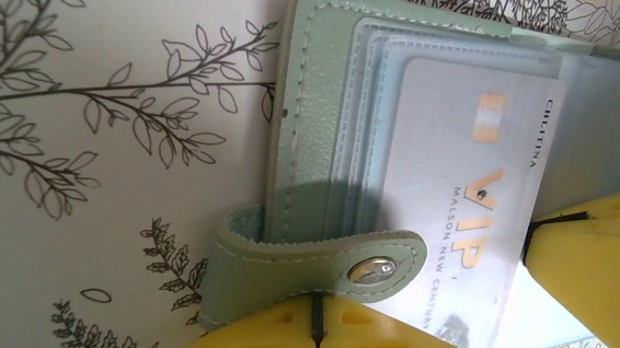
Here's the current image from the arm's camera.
Of the white VIP card seen at (473,125) and the strap seen at (252,275), the fingertips are closer to the strap.
To line up with the round metal snap seen at (374,270), the gripper must shift right.
The up/down offset of the round metal snap seen at (374,270) from the tool axis, in the gripper's frame, is 0.016 meters up.
